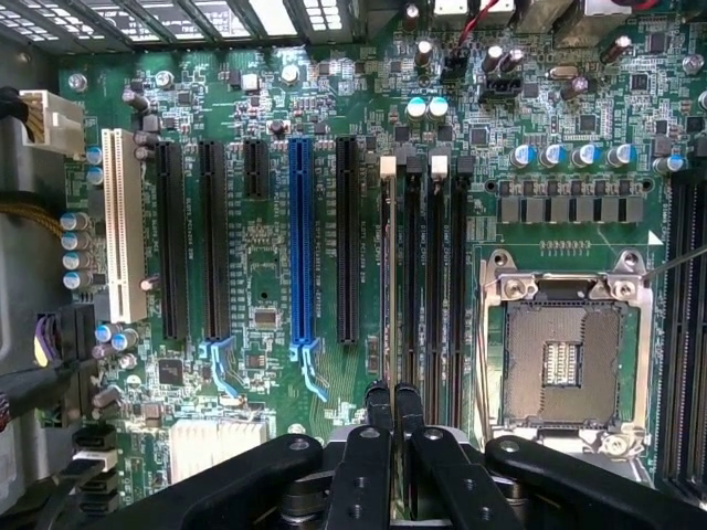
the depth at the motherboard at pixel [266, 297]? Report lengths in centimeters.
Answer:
20.3
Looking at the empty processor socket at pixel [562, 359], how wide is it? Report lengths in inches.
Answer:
1.9
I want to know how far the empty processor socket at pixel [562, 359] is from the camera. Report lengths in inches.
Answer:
7.6
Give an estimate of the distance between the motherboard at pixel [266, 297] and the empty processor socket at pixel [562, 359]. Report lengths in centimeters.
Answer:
13.8
